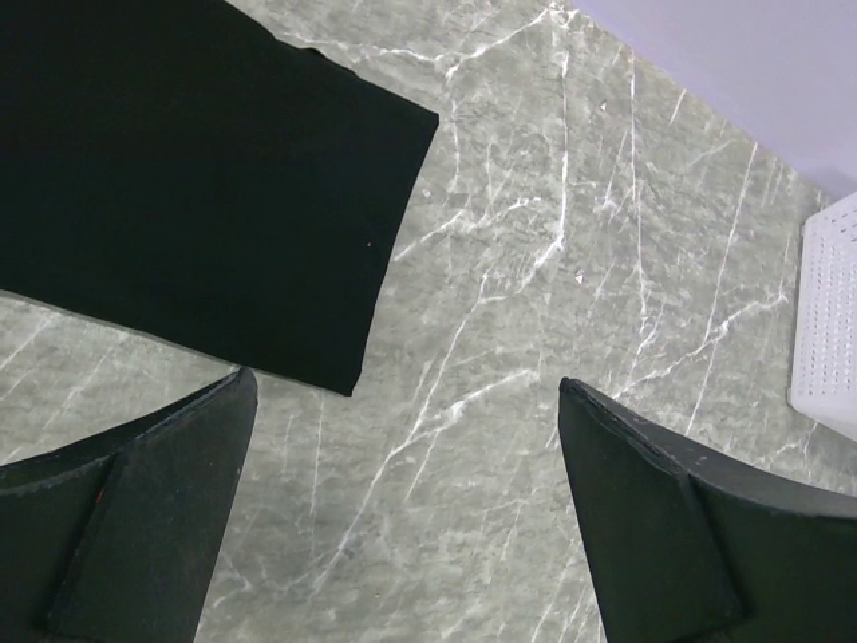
Along where the gripper points, the separation between its tips and the dark cloth at (x=206, y=181) is 21.2 cm.
Relative to the jaws, the side-to-side position of the dark cloth at (x=206, y=181) is 14.4 cm to the left.
